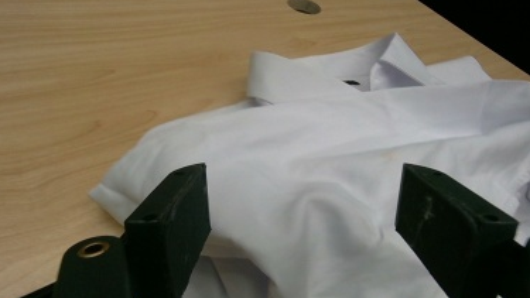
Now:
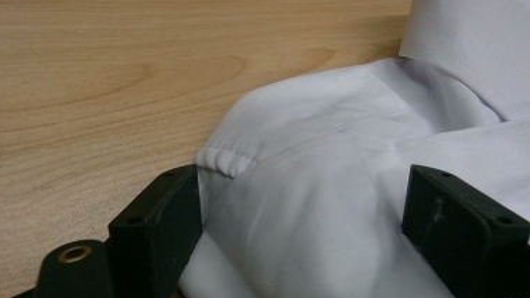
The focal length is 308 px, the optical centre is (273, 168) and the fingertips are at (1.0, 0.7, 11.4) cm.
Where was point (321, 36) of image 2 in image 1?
[205, 91]
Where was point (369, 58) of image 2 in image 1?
[236, 101]
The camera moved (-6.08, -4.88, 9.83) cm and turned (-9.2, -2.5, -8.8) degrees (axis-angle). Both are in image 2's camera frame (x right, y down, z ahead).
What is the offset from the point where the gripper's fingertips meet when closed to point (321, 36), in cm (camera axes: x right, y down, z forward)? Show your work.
In image 1: (205, 91)
Lens distortion: small
Without the rotation = (205, 91) rotated by (9.2, 2.5, 8.8) degrees = (232, 28)
Parallax in x = 232 − 321 = -89 px
Pixels from centre = 232 − 273 = -41 px
Depth = (focal length × move right − pixels from centre × move ahead) ÷ parallax = (308 × (-6.08) − (-41) × 9.83) ÷ (-89) = (-1872.64 − (-403.03)) ÷ (-89) = -1469.61 ÷ (-89) = 16.5 cm
Right of the camera = (x − centre x) × depth ÷ focal length = (321 − 273) × 16.5 ÷ 308 = 2.6 cm
Down from the camera = (y − centre y) × depth ÷ focal length = (36 − 168) × 16.5 ÷ 308 = -7.1 cm
From the fingertips = (right, down, depth) − fingertips = (2.6, -7.1, 16.5) − (1.0, 0.7, 11.4) = (1.6, -7.8, 5.1) cm
Between the fingers? no
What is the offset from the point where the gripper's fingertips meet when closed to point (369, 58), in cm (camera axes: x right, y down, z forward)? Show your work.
In image 1: (236, 101)
Lens distortion: small
Without the rotation = (236, 101) rotated by (9.2, 2.5, 8.8) degrees = (263, 43)
Parallax in x = 263 − 369 = -106 px
Pixels from centre = 263 − 273 = -10 px
Depth = (focal length × move right − pixels from centre × move ahead) ÷ parallax = (308 × (-6.08) − (-10) × 9.83) ÷ (-106) = (-1872.64 − (-98.3)) ÷ (-106) = -1774.34 ÷ (-106) = 16.7 cm
Right of the camera = (x − centre x) × depth ÷ focal length = (369 − 273) × 16.7 ÷ 308 = 5.2 cm
Down from the camera = (y − centre y) × depth ÷ focal length = (58 − 168) × 16.7 ÷ 308 = -6.0 cm
From the fingertips = (right, down, depth) − fingertips = (5.2, -6.0, 16.7) − (1.0, 0.7, 11.4) = (4.2, -6.7, 5.3) cm
Between the fingers? no
